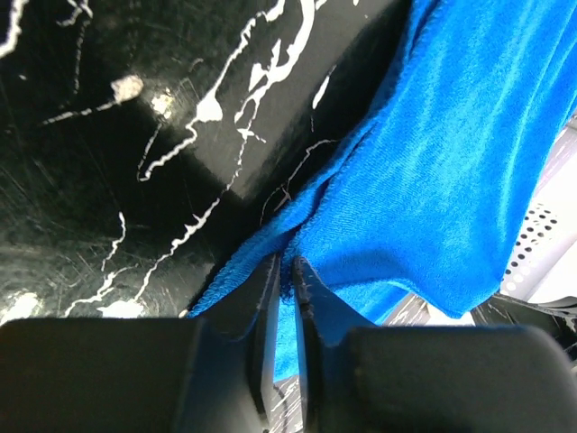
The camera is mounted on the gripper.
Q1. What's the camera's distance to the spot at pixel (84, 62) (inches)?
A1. ~2.6 in.

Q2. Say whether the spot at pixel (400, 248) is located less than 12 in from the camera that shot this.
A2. Yep.

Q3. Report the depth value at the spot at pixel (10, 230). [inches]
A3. ~3.0 in.

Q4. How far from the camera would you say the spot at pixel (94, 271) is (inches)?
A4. ~3.8 in.

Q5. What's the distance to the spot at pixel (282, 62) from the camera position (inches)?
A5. ~3.7 in.

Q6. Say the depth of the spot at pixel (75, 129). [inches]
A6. ~2.8 in.

